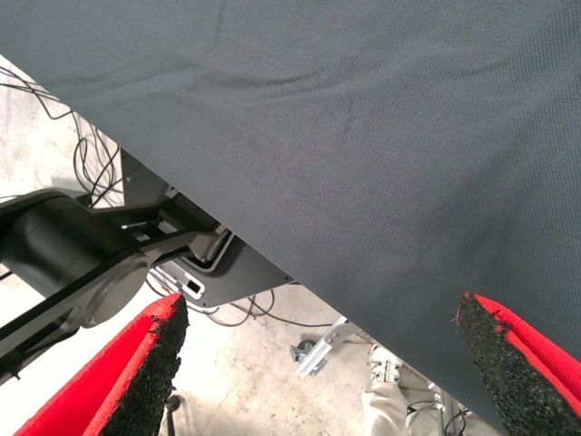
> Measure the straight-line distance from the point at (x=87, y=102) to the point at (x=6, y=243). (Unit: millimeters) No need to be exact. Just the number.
368
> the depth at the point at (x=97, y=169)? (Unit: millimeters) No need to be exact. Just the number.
1513
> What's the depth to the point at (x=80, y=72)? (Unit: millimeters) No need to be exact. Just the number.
200
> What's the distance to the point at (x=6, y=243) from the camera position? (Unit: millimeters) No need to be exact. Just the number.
453
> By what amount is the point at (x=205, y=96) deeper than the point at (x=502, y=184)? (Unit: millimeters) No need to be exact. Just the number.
28
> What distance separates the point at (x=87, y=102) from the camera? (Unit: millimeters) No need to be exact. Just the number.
204
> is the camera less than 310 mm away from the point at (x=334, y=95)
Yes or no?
yes
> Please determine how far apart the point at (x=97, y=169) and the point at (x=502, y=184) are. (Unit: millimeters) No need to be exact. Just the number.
1669
